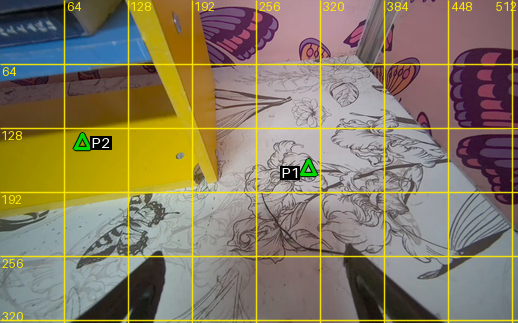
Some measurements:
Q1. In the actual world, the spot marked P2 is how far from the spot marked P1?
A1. about 11.7 inches

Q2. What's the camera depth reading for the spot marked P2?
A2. about 9.6 inches

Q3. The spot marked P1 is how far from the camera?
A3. about 8.5 inches

